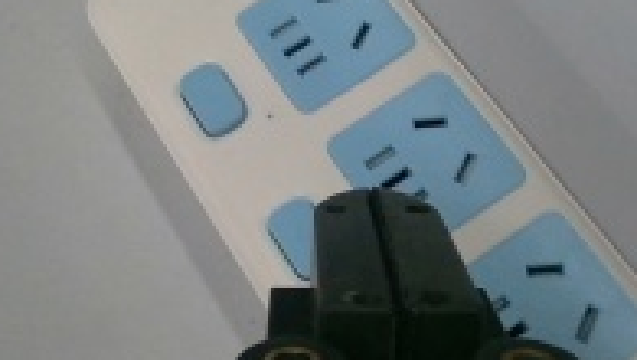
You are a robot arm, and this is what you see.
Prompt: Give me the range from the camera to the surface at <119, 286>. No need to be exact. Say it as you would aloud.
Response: Eight inches

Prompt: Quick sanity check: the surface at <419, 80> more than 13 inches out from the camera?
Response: No

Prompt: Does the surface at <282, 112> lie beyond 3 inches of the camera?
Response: Yes

